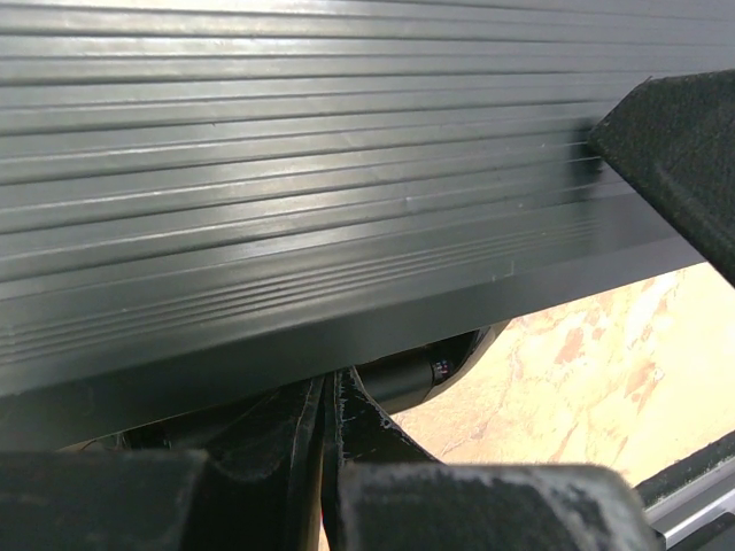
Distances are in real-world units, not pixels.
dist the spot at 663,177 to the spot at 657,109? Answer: I get 1.1 cm.
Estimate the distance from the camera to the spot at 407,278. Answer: About 7.5 cm from the camera.
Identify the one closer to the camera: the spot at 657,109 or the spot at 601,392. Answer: The spot at 657,109 is closer.
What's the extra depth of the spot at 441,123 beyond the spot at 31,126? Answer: My estimate is 2.4 cm.
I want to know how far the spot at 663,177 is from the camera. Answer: Estimated at 7.7 cm.
